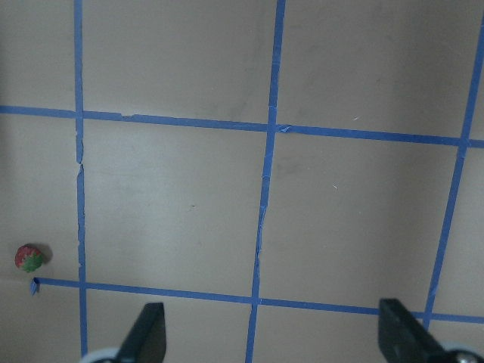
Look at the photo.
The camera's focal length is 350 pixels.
<question>how far sideways is the strawberry from the tool tip</question>
<answer>30.1 centimeters to the left.</answer>
<question>What forward distance along the gripper's axis separates the fingertips from the strawberry?</question>
<answer>Approximately 29.8 centimeters.</answer>
